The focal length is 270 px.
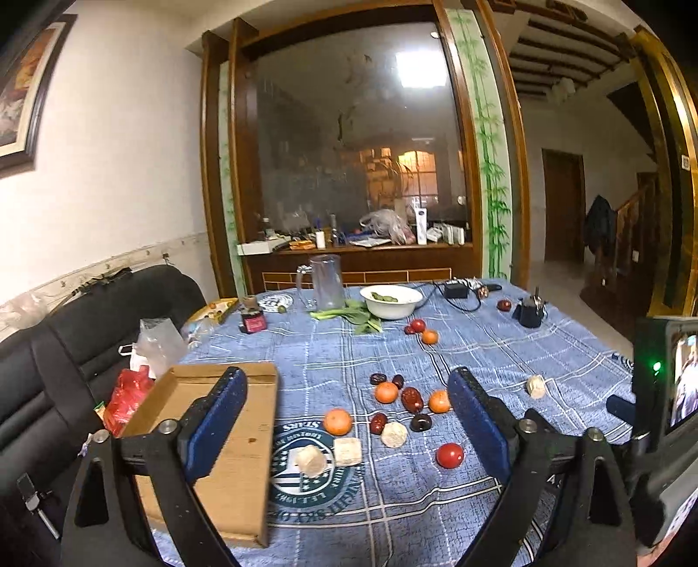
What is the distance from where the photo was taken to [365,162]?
125.7cm

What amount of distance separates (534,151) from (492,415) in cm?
515.3

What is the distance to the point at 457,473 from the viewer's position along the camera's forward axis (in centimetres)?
22.7

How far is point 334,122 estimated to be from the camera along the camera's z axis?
1.22 meters

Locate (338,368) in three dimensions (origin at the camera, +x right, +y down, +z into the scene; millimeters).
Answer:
(-17, 129, 451)

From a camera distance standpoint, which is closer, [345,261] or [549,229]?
[345,261]

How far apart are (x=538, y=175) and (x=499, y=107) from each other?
368.8 centimetres

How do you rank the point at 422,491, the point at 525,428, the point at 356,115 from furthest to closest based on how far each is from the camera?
the point at 356,115 > the point at 422,491 > the point at 525,428

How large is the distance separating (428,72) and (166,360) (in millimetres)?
1728

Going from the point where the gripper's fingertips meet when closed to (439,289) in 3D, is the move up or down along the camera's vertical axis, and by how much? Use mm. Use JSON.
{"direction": "up", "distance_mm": 49}

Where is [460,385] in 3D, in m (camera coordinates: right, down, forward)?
(0.045, 0.036, 0.096)

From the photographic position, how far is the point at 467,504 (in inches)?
7.30

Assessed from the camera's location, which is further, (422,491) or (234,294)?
(234,294)

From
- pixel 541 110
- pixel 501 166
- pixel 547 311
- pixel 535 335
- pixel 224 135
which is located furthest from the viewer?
pixel 541 110

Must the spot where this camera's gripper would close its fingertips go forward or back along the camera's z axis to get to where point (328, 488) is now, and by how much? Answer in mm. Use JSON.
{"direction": "forward", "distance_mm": 101}

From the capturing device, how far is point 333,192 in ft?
4.46

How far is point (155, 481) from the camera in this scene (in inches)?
1.63

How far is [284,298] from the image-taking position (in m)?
0.83

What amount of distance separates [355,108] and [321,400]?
1.38 metres

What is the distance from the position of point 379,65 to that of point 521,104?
4.07 m

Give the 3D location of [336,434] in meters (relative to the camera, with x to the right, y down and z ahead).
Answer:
(-0.014, 0.176, 0.303)

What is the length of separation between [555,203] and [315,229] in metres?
4.43

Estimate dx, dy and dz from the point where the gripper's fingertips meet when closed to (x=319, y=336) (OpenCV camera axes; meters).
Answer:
(-0.063, 0.059, 0.455)

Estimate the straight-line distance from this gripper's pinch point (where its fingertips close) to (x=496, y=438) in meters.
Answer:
0.08

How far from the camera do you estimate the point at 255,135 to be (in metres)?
1.35

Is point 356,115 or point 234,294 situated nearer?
point 356,115

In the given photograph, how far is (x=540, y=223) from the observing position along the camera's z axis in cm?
366.6
